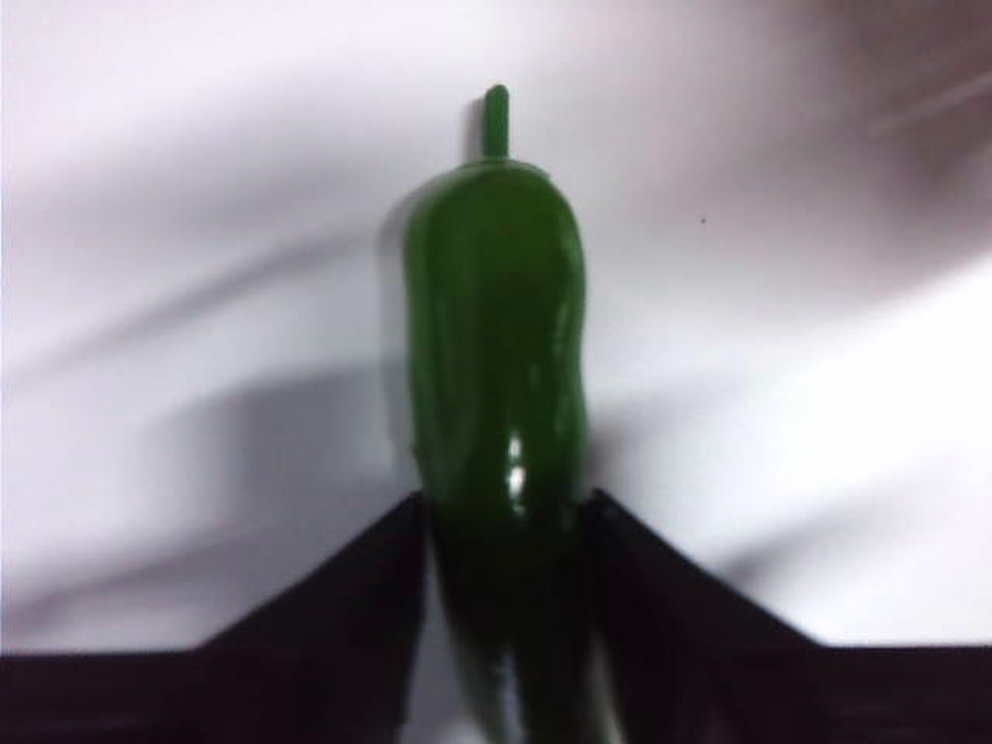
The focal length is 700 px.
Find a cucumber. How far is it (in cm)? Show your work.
Position in the image: (501, 388)
Edge pixels: (411, 418), (585, 413)
Span in pixels = √((585 - 411)² + (418 - 413)²) = 174 px
Actual span ≈ 3.1 cm
Distance from the camera = focal length × actual span / span in pixels = 700 × 3.1 / 174 = 12.5 cm
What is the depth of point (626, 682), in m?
0.105
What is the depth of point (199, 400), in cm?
14.4
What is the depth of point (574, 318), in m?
0.122
